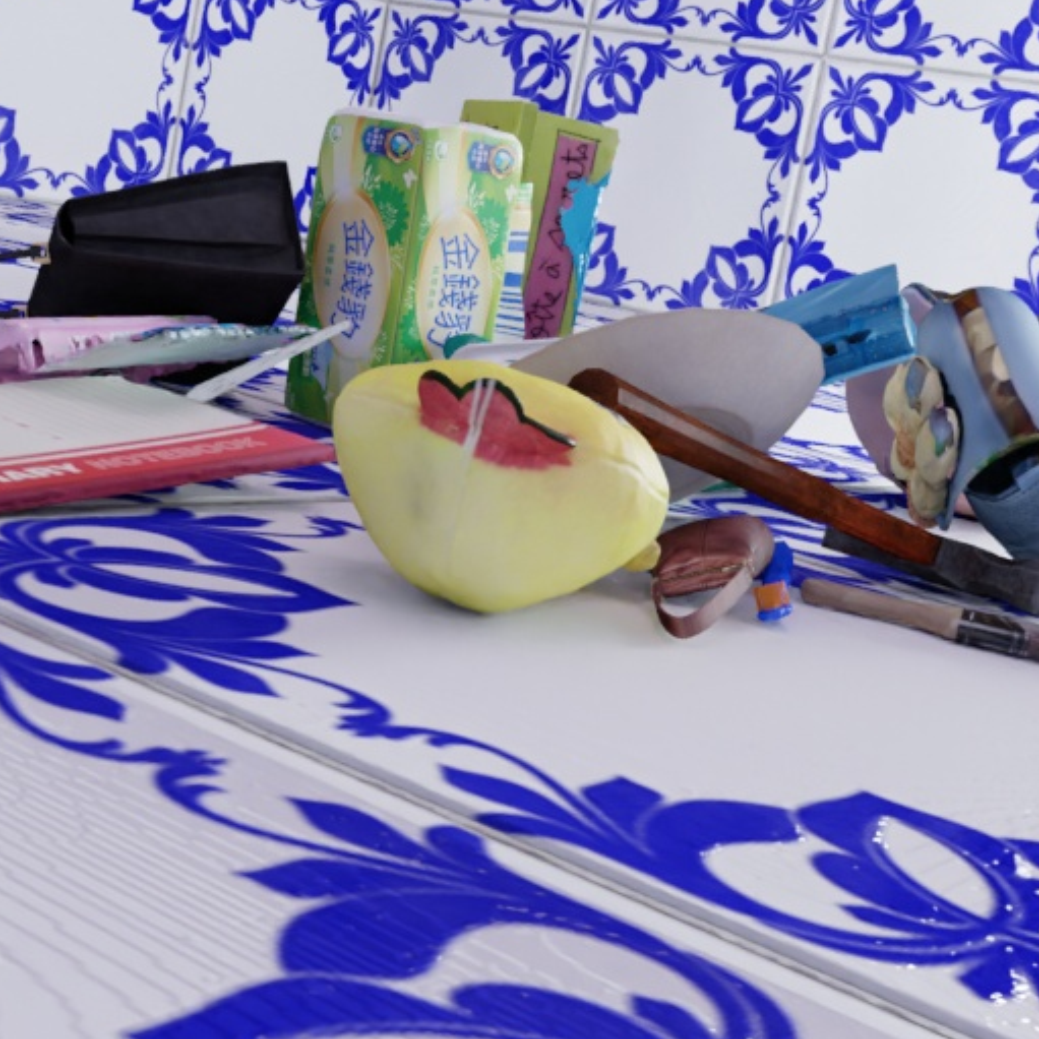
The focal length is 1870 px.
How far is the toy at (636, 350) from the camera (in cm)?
107.1
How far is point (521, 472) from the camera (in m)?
0.70
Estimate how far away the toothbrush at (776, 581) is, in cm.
86.4
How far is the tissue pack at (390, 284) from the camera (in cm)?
113.9
